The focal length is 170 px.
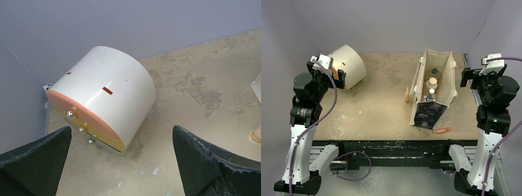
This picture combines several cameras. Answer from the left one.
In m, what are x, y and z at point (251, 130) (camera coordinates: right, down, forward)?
(0.362, 0.096, 0.502)

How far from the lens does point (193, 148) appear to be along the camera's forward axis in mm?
99

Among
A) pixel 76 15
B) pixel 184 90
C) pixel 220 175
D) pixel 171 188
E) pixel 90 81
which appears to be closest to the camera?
pixel 220 175

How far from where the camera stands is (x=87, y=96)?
0.336 meters

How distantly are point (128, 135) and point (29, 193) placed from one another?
1.026 feet

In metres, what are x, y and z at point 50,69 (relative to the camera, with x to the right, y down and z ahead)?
(-0.323, -0.112, 0.683)

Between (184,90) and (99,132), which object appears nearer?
(99,132)

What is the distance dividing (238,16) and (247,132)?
18.74 inches

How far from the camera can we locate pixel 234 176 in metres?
0.062

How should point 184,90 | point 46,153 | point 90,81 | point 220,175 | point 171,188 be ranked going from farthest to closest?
point 184,90 > point 171,188 > point 90,81 > point 46,153 > point 220,175

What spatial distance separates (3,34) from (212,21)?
75.4 centimetres

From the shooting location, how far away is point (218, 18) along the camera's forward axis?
2.207ft

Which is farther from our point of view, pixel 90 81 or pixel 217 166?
pixel 90 81

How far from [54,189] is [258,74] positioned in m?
0.730

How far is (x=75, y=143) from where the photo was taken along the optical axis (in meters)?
0.554

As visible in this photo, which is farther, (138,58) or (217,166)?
(138,58)

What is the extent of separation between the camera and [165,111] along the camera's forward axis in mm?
578

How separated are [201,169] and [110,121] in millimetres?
259

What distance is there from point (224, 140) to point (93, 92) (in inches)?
16.02

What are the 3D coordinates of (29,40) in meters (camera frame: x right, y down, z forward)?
(-0.342, -0.194, 0.574)

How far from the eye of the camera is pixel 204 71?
652mm

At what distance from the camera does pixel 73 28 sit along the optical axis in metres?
0.579

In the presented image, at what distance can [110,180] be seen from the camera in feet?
1.557
